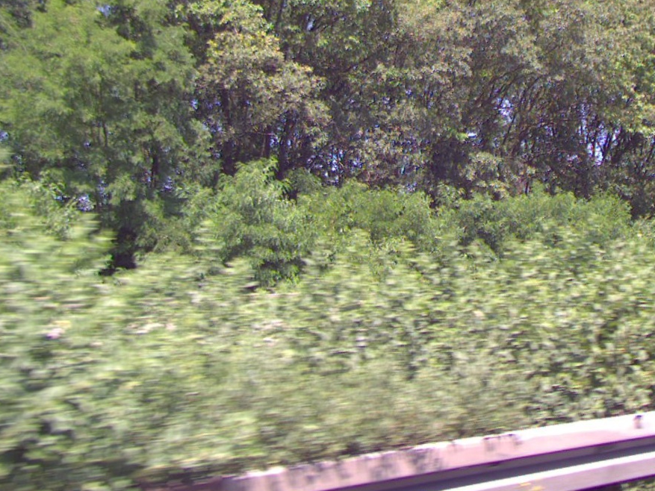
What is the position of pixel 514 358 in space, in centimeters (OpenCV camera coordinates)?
(89, 52, 345)

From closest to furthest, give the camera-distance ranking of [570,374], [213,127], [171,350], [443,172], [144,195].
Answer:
[171,350], [570,374], [144,195], [213,127], [443,172]

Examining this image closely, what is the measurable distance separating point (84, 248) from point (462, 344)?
1.66 metres

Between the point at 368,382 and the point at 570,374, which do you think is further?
the point at 570,374

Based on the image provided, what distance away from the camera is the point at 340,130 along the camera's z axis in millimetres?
34930

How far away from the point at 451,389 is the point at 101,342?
1.38 metres

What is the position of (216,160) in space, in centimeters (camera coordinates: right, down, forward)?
(-474, -355, 3222)

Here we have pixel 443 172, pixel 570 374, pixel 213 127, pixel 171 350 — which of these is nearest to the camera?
pixel 171 350

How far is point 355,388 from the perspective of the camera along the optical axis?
2.70 meters

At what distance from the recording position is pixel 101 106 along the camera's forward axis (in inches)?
1033

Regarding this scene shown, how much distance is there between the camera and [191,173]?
105 feet

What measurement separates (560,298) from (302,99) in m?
31.3

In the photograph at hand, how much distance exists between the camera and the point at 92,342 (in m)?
2.57

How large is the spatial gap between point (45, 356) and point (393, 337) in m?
1.91

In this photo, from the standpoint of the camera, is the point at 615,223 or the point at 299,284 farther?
the point at 615,223

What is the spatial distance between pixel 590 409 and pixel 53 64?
78.7 ft

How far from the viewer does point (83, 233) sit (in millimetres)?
2899

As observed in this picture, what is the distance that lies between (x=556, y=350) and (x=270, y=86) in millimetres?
32680

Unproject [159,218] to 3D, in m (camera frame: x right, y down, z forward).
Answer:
(-5.77, -0.92, 26.01)

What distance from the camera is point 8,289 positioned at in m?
2.44

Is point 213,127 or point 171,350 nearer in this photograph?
point 171,350

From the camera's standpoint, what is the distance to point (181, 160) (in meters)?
31.8

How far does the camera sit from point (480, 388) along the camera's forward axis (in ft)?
9.73
